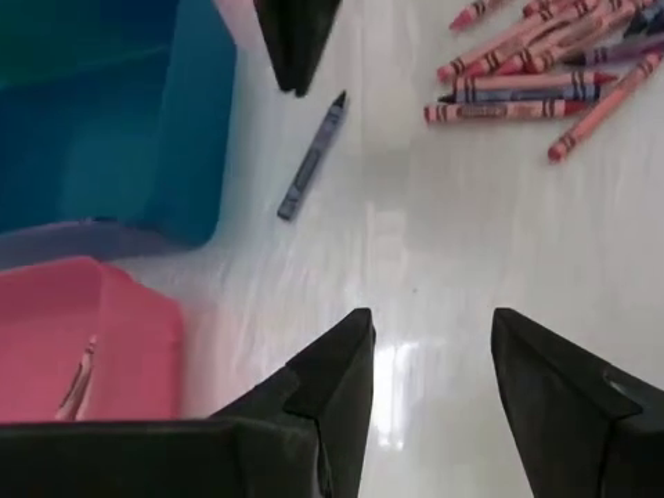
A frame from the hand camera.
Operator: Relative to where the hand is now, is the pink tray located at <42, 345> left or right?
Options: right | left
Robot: left
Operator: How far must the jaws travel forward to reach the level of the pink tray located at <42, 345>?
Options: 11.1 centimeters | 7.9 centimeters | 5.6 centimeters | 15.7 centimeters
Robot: 15.7 centimeters
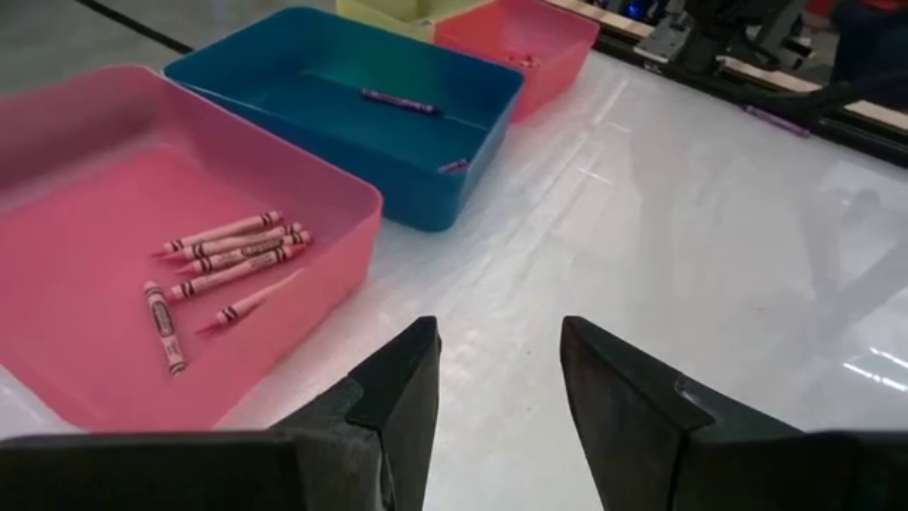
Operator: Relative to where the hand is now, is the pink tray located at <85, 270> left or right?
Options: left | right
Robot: left
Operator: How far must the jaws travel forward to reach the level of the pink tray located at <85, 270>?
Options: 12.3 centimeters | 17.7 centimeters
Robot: 17.7 centimeters
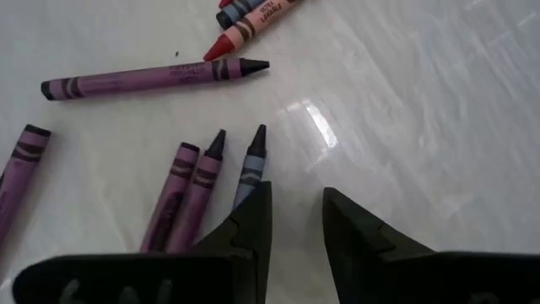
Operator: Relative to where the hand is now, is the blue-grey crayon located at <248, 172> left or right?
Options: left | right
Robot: left
